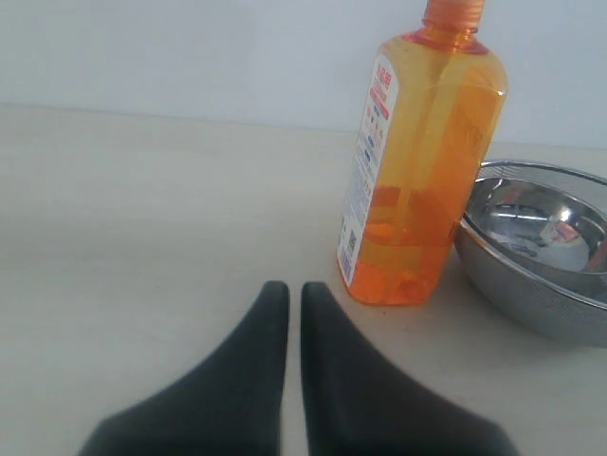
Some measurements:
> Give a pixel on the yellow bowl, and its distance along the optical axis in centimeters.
Not found
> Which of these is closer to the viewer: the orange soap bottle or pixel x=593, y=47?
orange soap bottle
